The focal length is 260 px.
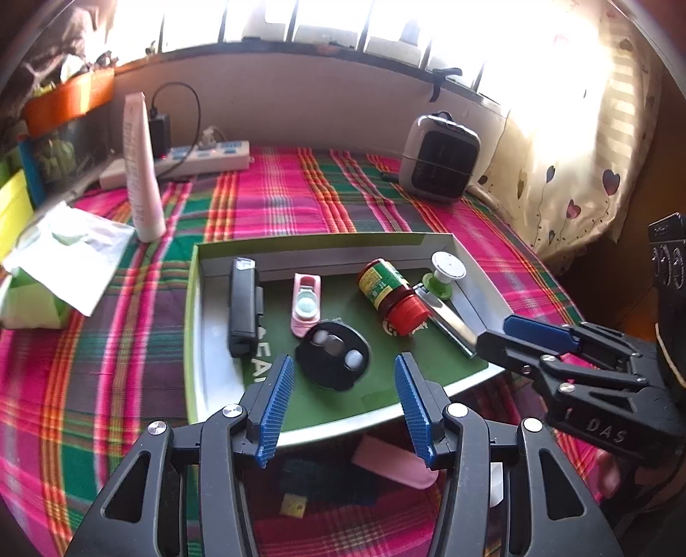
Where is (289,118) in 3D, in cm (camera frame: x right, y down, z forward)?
(-10.4, -34.4, 43.4)

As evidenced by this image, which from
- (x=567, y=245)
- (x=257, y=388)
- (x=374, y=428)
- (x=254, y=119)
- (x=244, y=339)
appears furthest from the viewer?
(x=567, y=245)

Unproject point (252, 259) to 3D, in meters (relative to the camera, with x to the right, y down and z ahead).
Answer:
(-0.070, -0.025, 0.197)

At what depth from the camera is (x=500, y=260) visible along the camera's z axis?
320 millimetres

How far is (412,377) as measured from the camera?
9.6 centimetres

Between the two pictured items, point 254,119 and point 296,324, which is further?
point 254,119

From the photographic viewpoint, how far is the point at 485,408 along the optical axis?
0.547 feet

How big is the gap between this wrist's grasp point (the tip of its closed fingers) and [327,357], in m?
0.024

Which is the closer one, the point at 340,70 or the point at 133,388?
the point at 133,388

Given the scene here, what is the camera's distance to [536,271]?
329mm

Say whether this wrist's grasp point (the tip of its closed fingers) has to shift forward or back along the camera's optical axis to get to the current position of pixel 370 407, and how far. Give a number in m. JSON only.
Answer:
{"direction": "forward", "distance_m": 0.023}

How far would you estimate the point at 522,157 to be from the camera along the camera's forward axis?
18.16 inches

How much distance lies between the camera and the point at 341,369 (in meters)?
0.150

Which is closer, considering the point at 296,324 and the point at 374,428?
the point at 374,428

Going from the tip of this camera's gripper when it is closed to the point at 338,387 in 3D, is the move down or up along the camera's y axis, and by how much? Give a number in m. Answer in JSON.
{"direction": "down", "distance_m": 0.022}

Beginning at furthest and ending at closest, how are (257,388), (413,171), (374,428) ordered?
(413,171) > (374,428) > (257,388)

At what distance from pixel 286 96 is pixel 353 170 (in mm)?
215

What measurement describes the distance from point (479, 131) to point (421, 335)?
0.578m

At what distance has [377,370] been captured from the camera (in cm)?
17.3

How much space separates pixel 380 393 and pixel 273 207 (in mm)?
225

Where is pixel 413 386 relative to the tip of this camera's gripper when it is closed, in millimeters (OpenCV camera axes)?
(27, 0, -39)

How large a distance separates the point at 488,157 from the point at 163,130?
2.174ft

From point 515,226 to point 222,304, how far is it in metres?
0.617

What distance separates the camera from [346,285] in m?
0.221

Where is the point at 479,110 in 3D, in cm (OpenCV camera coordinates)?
(32.4, -42.6, 44.9)

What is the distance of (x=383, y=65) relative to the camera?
37.6 centimetres
